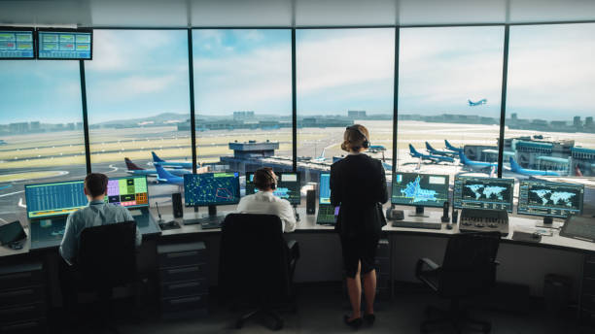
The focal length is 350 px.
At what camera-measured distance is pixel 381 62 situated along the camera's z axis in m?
3.95

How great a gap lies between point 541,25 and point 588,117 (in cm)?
139

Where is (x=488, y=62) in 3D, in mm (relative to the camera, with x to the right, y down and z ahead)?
(2050, -1121, 3771)

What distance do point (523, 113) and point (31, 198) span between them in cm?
531

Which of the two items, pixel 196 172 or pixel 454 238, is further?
pixel 196 172

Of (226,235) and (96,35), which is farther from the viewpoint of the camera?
(96,35)

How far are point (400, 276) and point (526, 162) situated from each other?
1688cm

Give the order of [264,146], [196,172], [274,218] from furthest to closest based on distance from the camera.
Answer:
[264,146] > [196,172] > [274,218]

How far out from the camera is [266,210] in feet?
8.79

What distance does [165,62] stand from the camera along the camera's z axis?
4.17m

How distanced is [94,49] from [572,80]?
5.29 meters

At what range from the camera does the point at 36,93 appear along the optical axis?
4680mm

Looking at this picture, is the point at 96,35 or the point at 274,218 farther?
the point at 96,35

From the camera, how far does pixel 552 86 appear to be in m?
4.23

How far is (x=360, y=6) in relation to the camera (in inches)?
116

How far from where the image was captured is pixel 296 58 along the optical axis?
158 inches

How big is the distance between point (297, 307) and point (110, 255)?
5.73ft

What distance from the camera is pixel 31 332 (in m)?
2.74

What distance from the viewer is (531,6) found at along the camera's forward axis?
2881 mm

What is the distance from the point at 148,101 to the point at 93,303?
2.70 meters

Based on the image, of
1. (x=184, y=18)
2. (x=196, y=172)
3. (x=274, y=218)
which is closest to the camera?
(x=274, y=218)

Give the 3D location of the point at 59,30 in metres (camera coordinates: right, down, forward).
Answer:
(-2.30, -1.32, 3.40)

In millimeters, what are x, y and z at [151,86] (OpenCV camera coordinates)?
(-1867, -1023, 4484)
